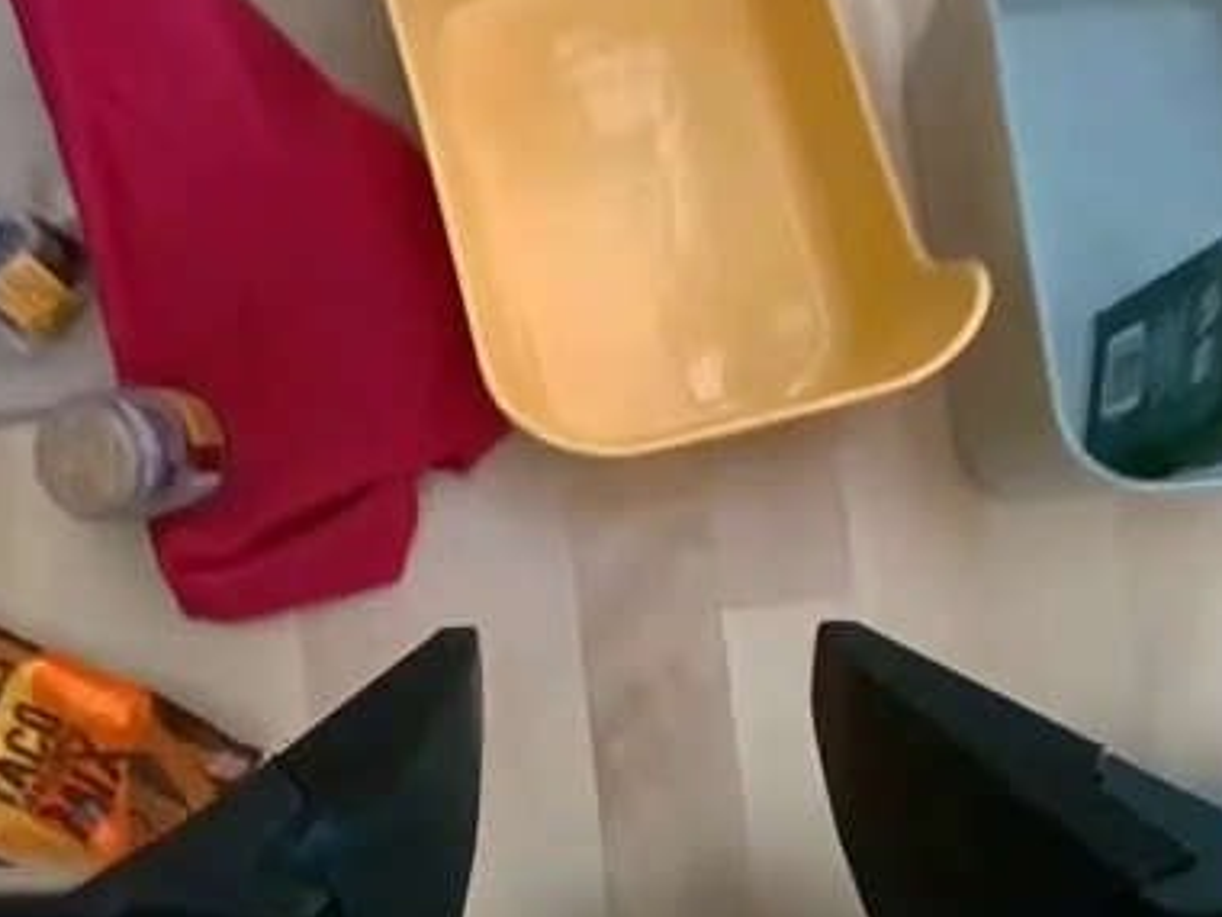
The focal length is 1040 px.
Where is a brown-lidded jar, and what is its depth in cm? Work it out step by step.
Position in the image: (133, 455)
Endpoints: (33, 455), (223, 455)
Apparent size = 223 - 33 = 190 px
Physical size ≈ 5.5 cm
Distance from the camera = focal length * physical size / apparent size = 1040 * 5.5 / 190 = 30.1 cm
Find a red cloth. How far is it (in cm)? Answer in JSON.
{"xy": [242, 242], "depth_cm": 32.4}
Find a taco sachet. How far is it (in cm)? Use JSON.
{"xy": [49, 770], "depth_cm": 32.9}
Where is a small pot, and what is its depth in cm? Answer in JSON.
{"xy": [11, 265], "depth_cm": 32.5}
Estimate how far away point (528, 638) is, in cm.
35.0
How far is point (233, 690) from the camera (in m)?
0.346
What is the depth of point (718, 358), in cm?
36.0
